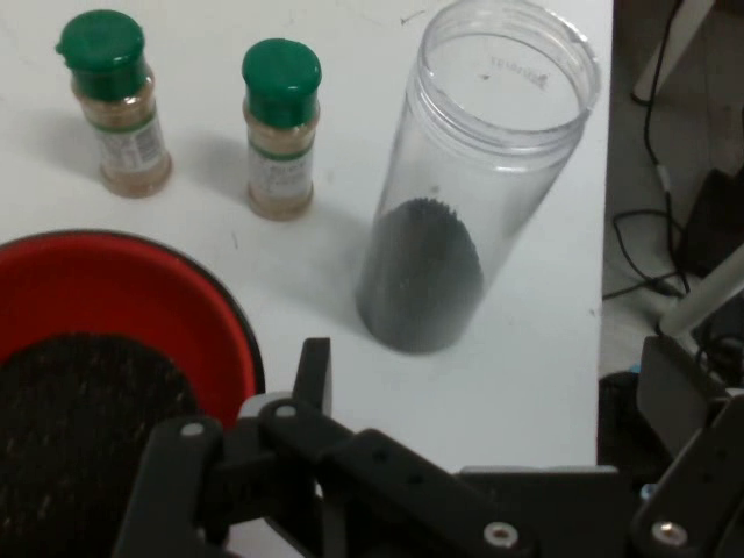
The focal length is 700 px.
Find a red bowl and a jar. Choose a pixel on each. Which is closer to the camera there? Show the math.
Red bowl: at (68, 281), depth ≈ 32.1 cm
Jar: at (502, 92), depth ≈ 23.7 cm
Comparison: 23.7 < 32.1
Answer: jar
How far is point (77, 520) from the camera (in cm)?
28.0
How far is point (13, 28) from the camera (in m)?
0.440
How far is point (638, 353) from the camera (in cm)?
102.1
